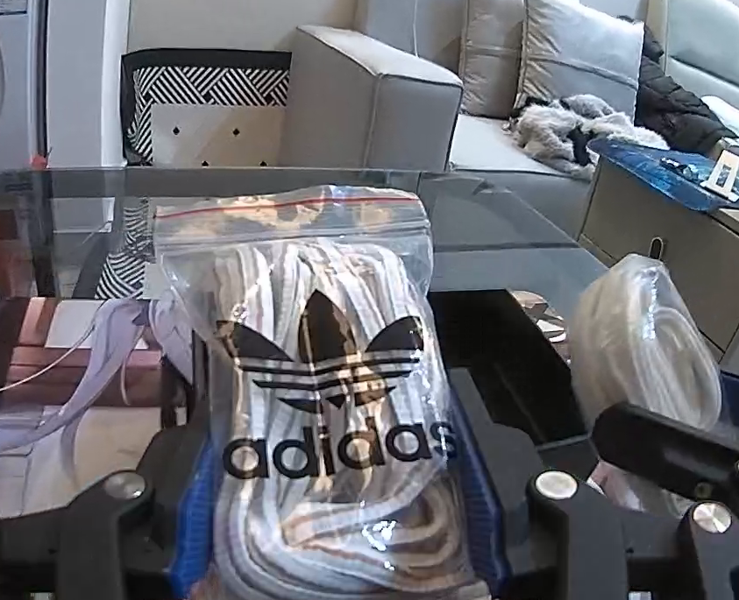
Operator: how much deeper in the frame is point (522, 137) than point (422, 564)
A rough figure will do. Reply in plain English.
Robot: About 1140 millimetres further away.
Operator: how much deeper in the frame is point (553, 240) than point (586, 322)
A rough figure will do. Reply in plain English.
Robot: About 424 millimetres further away.
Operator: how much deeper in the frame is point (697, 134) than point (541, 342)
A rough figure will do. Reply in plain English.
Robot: About 1152 millimetres further away.
